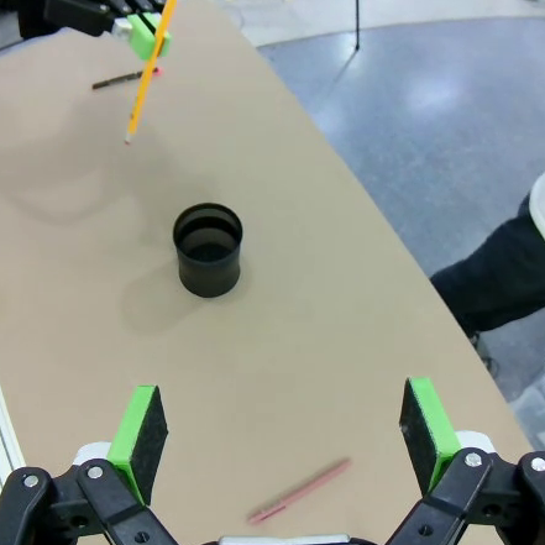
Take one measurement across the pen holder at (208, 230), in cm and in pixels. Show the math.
Actual size ≈ 12.2 cm
Edges: (207, 203), (207, 297)
Apparent size = 297 - 203 = 94 px
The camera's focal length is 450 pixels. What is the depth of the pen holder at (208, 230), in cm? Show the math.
Distance = focal length · actual size / apparent size = 450 · 12.2 / 94 = 58.4 cm
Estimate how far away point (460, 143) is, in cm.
214.0
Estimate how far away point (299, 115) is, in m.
0.76
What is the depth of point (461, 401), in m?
0.55
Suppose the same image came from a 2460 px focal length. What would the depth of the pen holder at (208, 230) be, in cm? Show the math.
Distance = focal length · actual size / apparent size = 2460 · 12.2 / 94 = 319.3 cm
